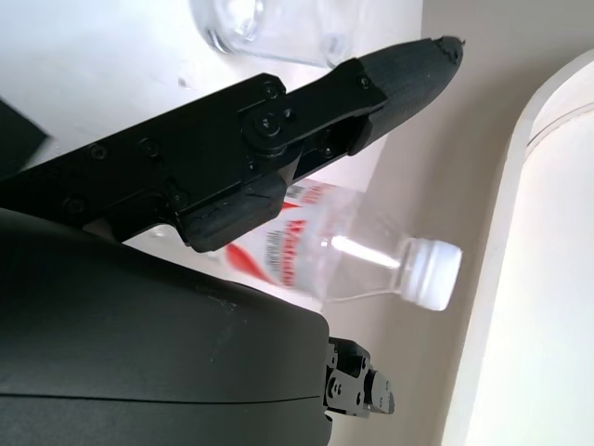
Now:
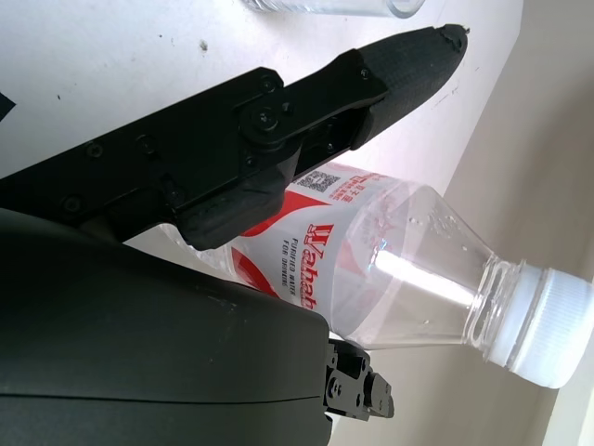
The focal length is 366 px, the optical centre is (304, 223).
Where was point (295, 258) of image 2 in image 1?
[278, 244]
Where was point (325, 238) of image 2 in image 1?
[300, 229]
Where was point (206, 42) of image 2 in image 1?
[184, 79]
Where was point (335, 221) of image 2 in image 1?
[306, 217]
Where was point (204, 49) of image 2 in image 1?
[183, 85]
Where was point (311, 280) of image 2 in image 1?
[290, 258]
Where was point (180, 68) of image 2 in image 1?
[166, 100]
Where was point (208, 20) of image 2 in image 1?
[187, 62]
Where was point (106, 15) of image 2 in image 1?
[117, 64]
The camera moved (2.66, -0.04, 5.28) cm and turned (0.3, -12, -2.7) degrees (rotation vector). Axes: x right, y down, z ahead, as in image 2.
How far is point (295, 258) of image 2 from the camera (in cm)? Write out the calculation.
Match in image 1: (278, 244)
Lens distortion: small
Corrected for the turn = (278, 244) rotated by (-0.3, 12, 2.7) degrees = (354, 247)
Parallax in x = 354 - 295 = 59 px
Pixels from centre = 354 - 304 = 50 px
Depth = (focal length * move right - pixels from centre * move ahead) / parallax = (366 * 2.66 - 50 * 5.28) / 59 = (973.56 - 264) / 59 = 709.56 / 59 = 12.0 cm
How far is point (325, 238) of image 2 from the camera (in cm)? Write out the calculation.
Match in image 1: (300, 229)
Lens distortion: small
Corrected for the turn = (300, 229) rotated by (-0.3, 12, 2.7) degrees = (377, 233)
Parallax in x = 377 - 325 = 52 px
Pixels from centre = 377 - 304 = 73 px
Depth = (focal length * move right - pixels from centre * move ahead) / parallax = (366 * 2.66 - 73 * 5.28) / 52 = (973.56 - 385.44) / 52 = 588.12 / 52 = 11.3 cm
